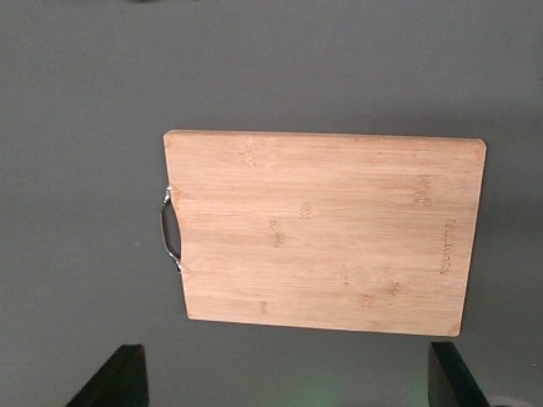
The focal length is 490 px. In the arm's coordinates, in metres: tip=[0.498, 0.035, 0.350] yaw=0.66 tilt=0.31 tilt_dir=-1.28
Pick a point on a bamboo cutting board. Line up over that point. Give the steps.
Bamboo cutting board: pixel (325, 231)
Spot straight below the gripper: (348, 124)
Error right in the picture ≈ -0.025 m
Error up in the picture ≈ -0.117 m
Picture right, in the arm's axes = (cos(yaw), sin(yaw)) = (cos(0.66), sin(0.66)) = (0.790, 0.613)
Picture up, in the arm's axes = (-sin(yaw), cos(yaw)) = (-0.613, 0.790)
Move = error right × picture right + error up × picture up = -0.025 × (0.790, 0.613) + (-0.117) × (-0.613, 0.790) = (0.052, -0.108) m
Target = tip + move = (0.498, 0.035) + (0.052, -0.108) = (0.550, -0.073) m
Distance to move = √(0.052² + (-0.108)²) = 0.120 m
Lined up already (within 0.02 m)? 0.120 ≥ 0.02, so no
